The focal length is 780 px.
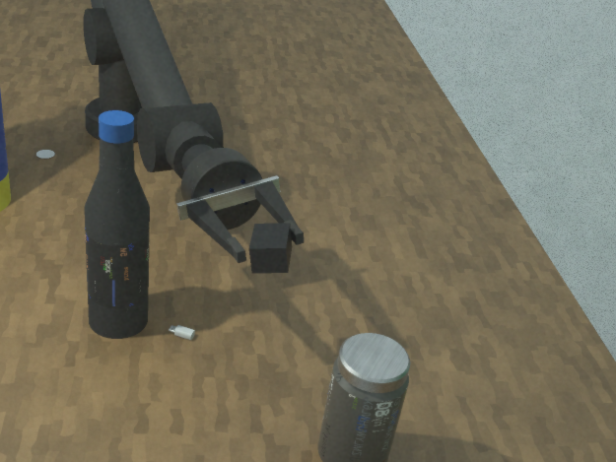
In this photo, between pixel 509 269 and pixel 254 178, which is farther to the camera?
pixel 509 269

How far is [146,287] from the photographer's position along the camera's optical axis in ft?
2.541

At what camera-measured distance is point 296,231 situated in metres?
0.716

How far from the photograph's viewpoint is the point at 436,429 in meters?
0.734

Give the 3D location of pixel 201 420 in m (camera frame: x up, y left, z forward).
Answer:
(-0.172, 0.097, 0.708)

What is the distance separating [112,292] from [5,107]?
55.2 centimetres

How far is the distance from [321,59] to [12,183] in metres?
0.696

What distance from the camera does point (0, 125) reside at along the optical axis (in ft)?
2.937

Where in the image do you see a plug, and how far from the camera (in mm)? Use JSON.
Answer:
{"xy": [182, 332], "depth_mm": 791}

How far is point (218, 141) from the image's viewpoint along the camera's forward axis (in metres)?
0.906

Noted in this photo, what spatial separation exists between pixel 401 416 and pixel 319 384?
0.085 meters

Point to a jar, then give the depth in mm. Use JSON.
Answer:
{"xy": [364, 402], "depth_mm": 617}

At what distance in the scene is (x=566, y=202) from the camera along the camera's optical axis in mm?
2796

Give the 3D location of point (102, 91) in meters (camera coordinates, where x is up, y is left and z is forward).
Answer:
(0.198, 0.291, 1.099)

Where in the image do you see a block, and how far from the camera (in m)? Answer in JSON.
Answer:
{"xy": [270, 247], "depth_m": 0.683}

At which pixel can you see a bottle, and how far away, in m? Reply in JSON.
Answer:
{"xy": [117, 234], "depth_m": 0.712}

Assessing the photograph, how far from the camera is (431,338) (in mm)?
845

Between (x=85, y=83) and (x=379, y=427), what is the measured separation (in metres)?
0.865

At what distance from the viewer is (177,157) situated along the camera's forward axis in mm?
855
